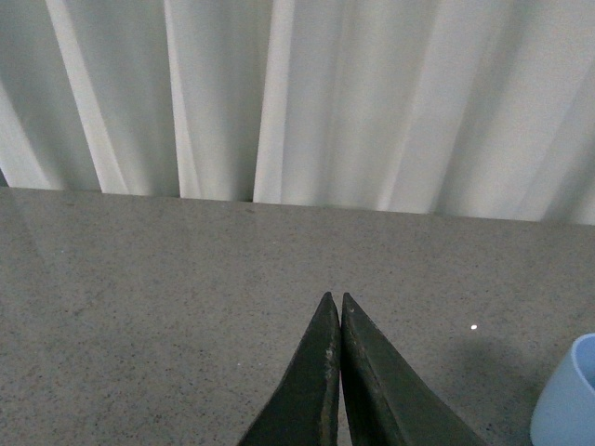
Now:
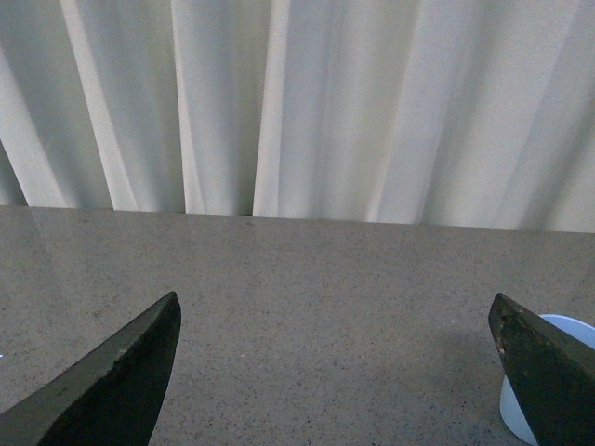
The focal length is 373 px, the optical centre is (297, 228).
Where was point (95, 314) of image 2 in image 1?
[76, 313]
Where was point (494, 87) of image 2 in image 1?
[528, 62]
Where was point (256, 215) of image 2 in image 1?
[256, 200]
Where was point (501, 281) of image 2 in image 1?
[526, 280]
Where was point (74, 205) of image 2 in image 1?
[59, 187]
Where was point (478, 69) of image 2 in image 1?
[511, 40]
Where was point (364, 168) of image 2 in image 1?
[377, 152]
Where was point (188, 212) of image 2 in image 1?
[183, 196]
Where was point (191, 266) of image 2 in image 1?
[185, 258]
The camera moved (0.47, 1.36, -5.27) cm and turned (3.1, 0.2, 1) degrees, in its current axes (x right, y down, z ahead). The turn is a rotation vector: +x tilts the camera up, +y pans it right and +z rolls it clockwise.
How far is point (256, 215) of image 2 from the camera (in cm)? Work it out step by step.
Match in image 1: (256, 200)
Lens distortion: small
Corrected for the turn = (256, 200) rotated by (-3.1, -0.2, -1) degrees = (254, 221)
Disparity in y = 221 - 215 = 6 px, too small to triangulate
Depth by eye ≈ 66.9 cm
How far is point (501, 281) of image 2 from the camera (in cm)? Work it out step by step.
Match in image 1: (526, 280)
Lens distortion: small
Corrected for the turn = (526, 280) rotated by (-3.1, -0.2, -1) degrees = (527, 297)
Disparity in x = 527 - 501 = 26 px
Pixels from centre = 527 - 297 = 230 px
Depth = (focal length × move right - pixels from centre × move ahead) / disparity = (373 × 0.47 - 230 × (-5.27)) / 26 = (175.31 - (-1212.1)) / 26 = 1387.41 / 26 = 53.4 cm
